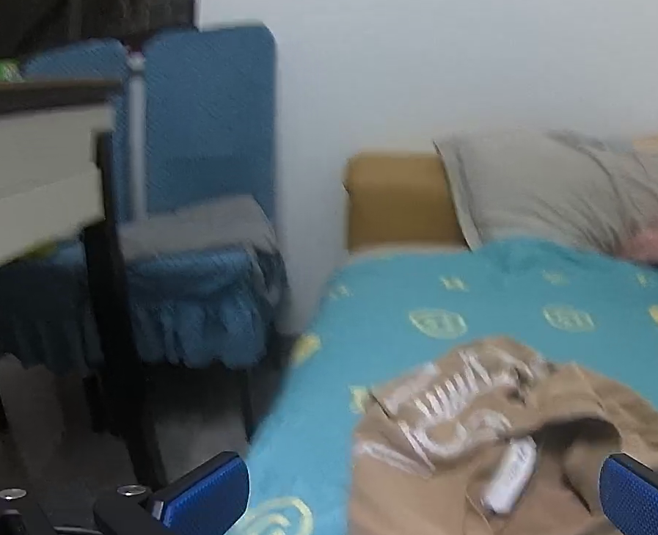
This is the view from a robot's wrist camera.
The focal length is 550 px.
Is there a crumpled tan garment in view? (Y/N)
Y

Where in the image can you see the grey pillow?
583,190

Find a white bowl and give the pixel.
This image doesn't seem to have a white bowl in it.

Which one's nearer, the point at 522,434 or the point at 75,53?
In this photo, of the point at 522,434 and the point at 75,53, the one closer to the camera is the point at 522,434.

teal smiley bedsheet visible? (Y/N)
Y

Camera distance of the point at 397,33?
The distance from the camera to the point at 397,33 is 1246 mm.

